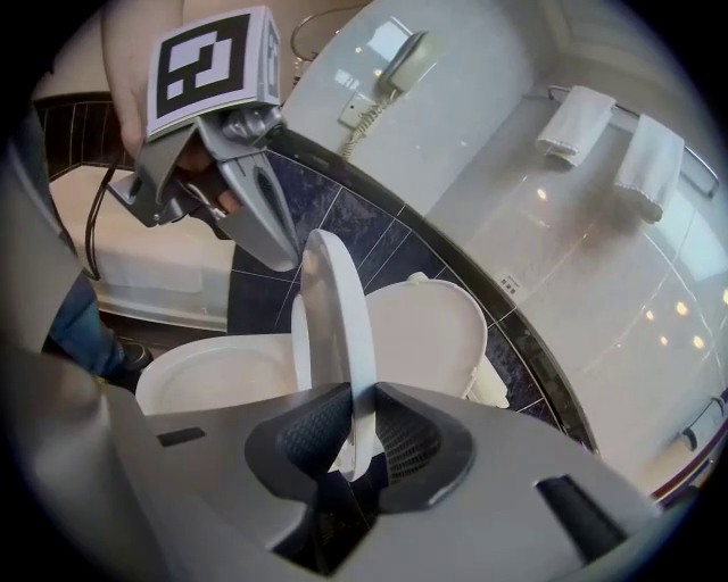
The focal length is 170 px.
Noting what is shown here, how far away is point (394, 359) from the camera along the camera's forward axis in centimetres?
36.8

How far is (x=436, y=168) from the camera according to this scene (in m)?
0.483

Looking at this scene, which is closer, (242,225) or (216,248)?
(242,225)

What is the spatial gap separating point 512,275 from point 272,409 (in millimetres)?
542

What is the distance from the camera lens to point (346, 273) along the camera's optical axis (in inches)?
4.73

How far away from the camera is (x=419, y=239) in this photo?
24.87 inches

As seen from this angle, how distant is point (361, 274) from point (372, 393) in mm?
681

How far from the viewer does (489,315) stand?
408 millimetres

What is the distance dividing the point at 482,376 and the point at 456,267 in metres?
0.326

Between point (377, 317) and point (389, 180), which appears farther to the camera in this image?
point (389, 180)

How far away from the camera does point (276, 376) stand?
0.437 meters

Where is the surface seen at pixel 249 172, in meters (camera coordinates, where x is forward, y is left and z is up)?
(0.097, 0.086, 0.093)

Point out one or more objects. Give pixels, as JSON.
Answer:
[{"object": "toilet seat", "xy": [336, 318]}]

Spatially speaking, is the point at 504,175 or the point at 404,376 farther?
the point at 504,175

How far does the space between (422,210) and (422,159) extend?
19.2 centimetres

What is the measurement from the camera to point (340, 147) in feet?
1.189

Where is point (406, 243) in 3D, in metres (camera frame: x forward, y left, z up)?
(0.679, -0.171, 0.217)

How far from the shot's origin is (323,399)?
0.080m
